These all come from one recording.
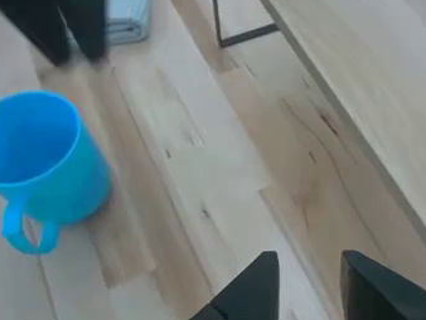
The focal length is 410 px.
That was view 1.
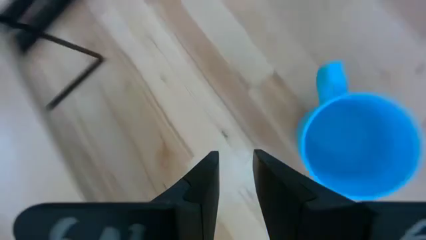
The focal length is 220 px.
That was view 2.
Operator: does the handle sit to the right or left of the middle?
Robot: right
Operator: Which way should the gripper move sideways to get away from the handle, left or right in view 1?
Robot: right
